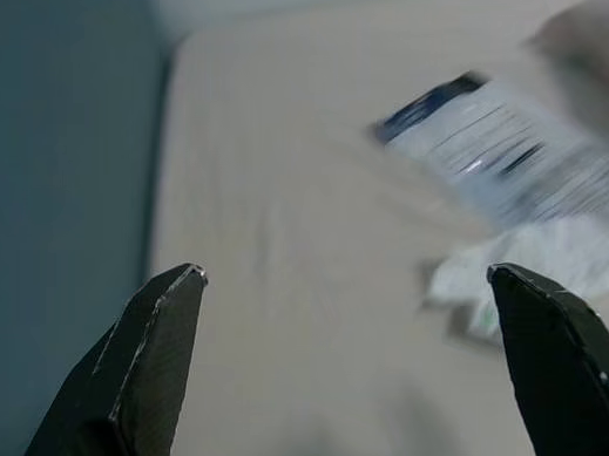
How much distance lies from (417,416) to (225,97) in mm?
531

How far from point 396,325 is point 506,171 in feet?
0.783

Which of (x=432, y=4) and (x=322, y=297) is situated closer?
(x=322, y=297)

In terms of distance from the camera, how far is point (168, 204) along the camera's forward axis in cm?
59.6

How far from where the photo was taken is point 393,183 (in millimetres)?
585

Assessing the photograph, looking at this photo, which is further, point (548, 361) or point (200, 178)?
point (200, 178)

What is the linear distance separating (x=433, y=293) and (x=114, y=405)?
43.8 centimetres

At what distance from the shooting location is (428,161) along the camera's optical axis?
0.597m

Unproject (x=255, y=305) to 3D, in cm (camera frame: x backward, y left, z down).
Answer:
(-49.8, 5.0, 7.9)

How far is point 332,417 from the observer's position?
1.377ft

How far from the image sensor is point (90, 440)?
67 mm

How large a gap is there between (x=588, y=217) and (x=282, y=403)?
1.189 ft

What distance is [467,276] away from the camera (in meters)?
0.481

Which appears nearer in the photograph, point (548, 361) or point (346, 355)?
point (548, 361)

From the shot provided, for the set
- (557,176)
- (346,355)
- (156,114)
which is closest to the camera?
(346,355)

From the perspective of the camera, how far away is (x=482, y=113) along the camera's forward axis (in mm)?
634

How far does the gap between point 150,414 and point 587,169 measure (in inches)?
22.77

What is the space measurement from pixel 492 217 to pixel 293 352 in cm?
26.2

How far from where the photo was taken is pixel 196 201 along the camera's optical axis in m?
0.598

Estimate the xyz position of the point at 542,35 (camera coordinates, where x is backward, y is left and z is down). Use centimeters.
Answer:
(-70.2, -34.9, -28.2)

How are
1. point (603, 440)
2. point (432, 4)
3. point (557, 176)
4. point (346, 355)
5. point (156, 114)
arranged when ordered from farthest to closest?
point (432, 4), point (156, 114), point (557, 176), point (346, 355), point (603, 440)

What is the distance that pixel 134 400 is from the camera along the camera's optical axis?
7.2 centimetres

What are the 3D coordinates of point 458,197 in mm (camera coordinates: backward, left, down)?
(-557, -177, -35)
